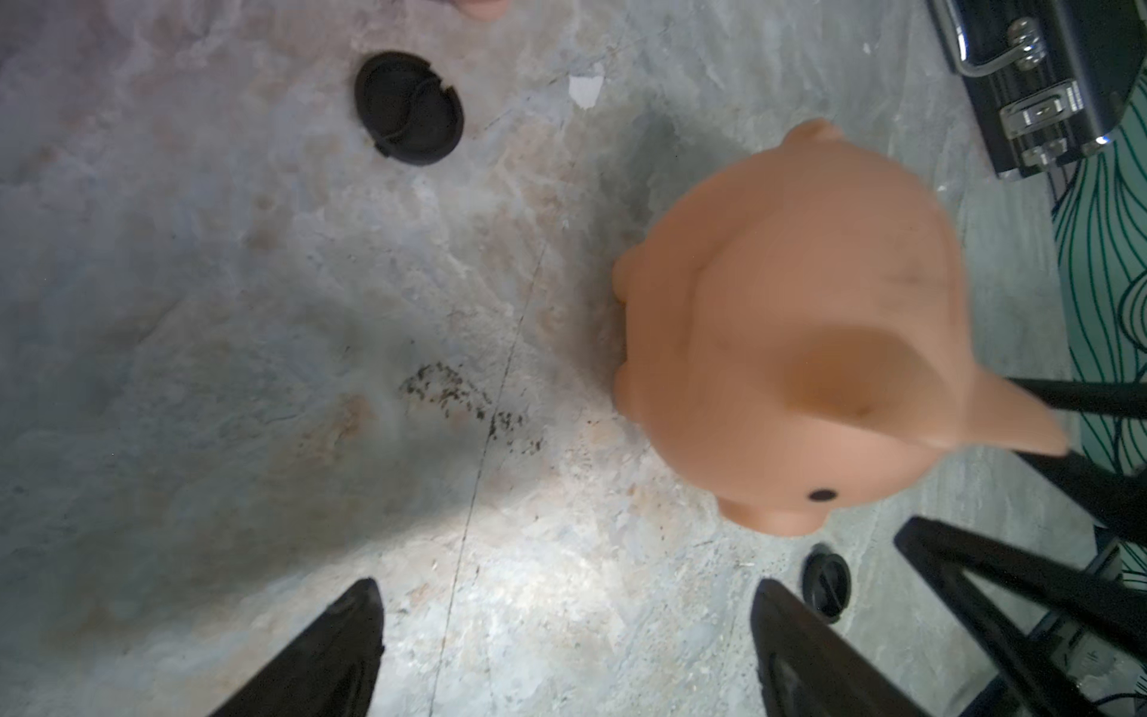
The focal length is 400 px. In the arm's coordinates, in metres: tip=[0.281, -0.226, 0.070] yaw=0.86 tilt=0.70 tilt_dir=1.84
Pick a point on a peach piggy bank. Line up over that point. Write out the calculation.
Peach piggy bank: at (794, 414)
Going straight down, the gripper lands at: (493, 522)
Error right in the picture ≈ 0.054 m
Error up in the picture ≈ 0.039 m
Picture right, in the arm's axes = (cos(yaw), sin(yaw)) = (cos(0.86), sin(0.86)) = (0.652, 0.758)
Picture up, in the arm's axes = (-sin(yaw), cos(yaw)) = (-0.758, 0.652)
Move = error right · picture right + error up · picture up = 0.054 · (0.652, 0.758) + 0.039 · (-0.758, 0.652) = (0.006, 0.066) m
New position = tip + move = (0.281, -0.226) + (0.006, 0.066) = (0.287, -0.160) m
Length of the move = √(0.006² + 0.066²) = 0.066 m
Lined up to begin with (within 0.02 m)? 0.066 ≥ 0.02, so no
